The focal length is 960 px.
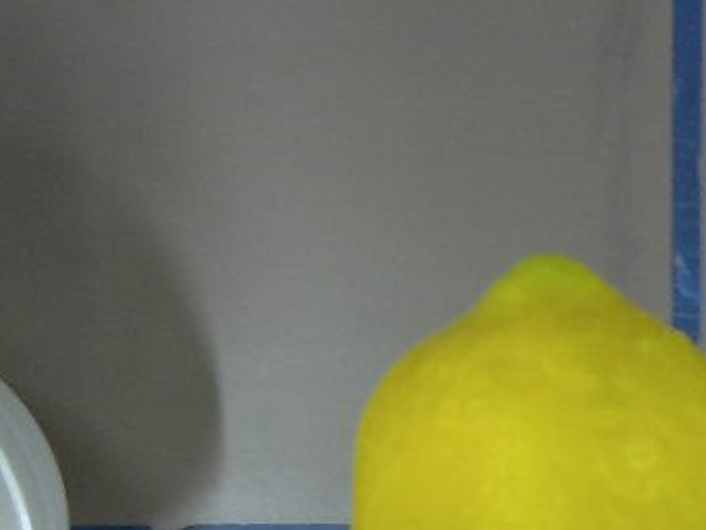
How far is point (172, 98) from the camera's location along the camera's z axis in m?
0.340

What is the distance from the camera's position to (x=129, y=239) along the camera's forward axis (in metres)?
0.346

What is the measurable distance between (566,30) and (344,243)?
10.2 centimetres

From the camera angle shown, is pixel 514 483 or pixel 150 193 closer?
pixel 514 483

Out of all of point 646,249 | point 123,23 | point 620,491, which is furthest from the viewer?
point 123,23

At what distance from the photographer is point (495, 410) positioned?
0.405 feet

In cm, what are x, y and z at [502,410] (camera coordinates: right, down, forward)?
(1.9, 1.9, 12.3)

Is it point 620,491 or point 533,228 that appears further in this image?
point 533,228

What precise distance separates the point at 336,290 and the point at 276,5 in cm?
9.7

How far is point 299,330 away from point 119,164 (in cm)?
8.3

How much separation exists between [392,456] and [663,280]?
0.211m

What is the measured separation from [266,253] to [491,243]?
0.254 feet

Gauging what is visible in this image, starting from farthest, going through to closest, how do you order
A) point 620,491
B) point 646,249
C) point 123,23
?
point 123,23
point 646,249
point 620,491

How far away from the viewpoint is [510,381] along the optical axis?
4.95 inches

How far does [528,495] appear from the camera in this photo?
0.386 ft

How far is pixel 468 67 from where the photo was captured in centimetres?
32.3

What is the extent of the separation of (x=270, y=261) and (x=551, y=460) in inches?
8.95

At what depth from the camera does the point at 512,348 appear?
0.424ft

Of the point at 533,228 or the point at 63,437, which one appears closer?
the point at 533,228

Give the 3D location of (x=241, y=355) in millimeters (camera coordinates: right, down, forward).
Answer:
(-39, 32, 342)

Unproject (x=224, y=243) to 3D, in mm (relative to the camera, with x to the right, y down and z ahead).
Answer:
(-43, -7, 340)

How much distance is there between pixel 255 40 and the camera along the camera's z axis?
0.334 m

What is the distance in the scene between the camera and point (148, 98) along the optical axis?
0.342m
